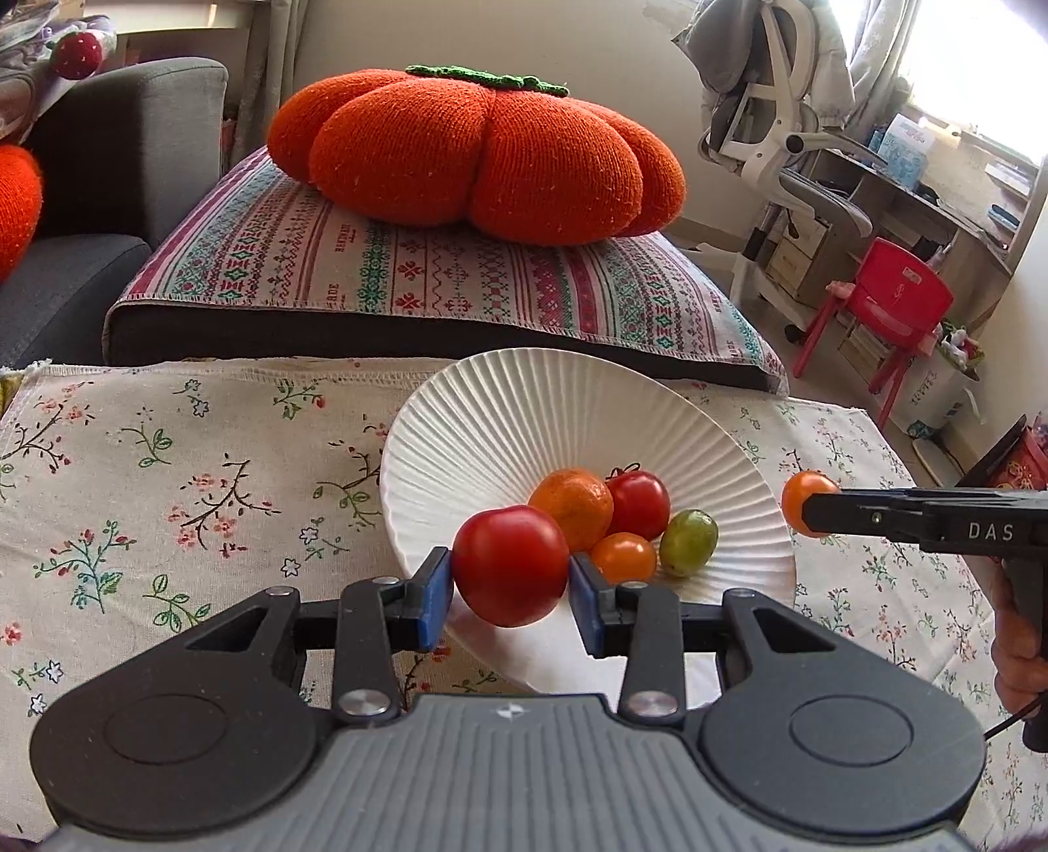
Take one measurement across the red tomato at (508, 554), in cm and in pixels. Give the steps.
Real size ~ 3.8 cm
Opposite edges: (501, 509), (521, 625)
Apparent size = sqrt((521 - 501)**2 + (625 - 509)**2) = 118 px
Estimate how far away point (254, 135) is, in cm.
129.9
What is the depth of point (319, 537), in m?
0.210
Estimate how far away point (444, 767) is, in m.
0.047
